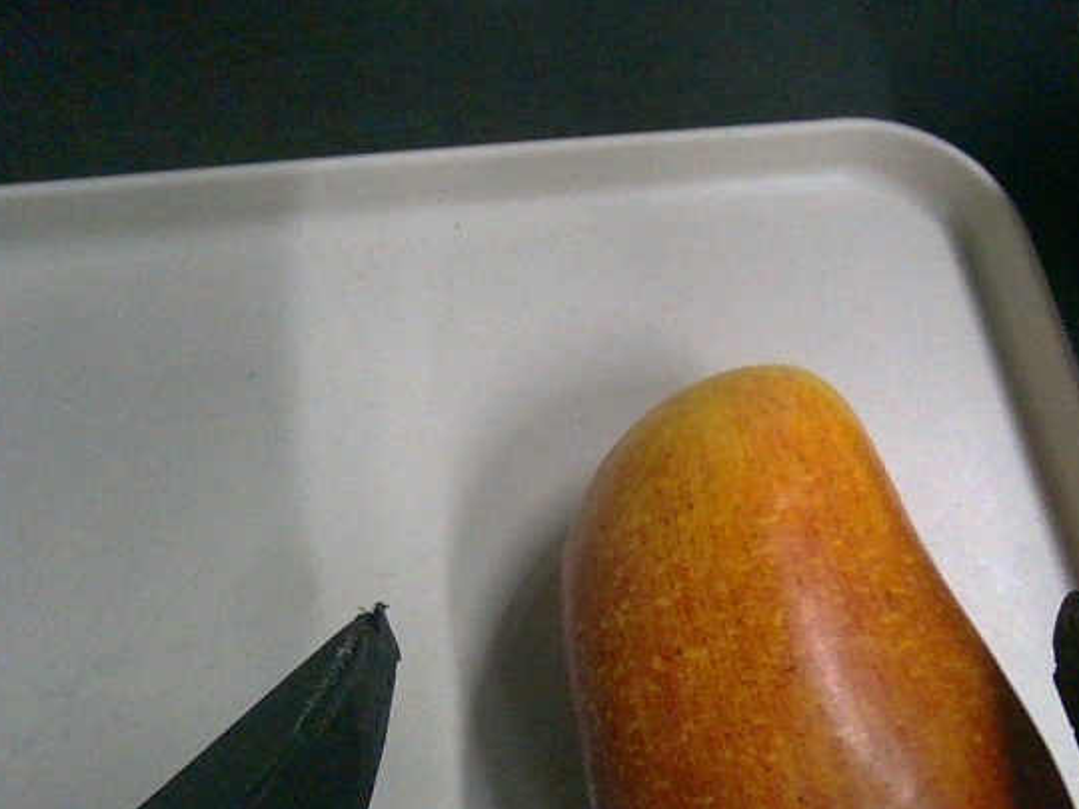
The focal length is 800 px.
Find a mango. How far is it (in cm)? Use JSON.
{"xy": [800, 666], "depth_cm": 8.9}
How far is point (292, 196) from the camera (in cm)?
16.5
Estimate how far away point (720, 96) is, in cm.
19.0
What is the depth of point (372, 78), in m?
0.187
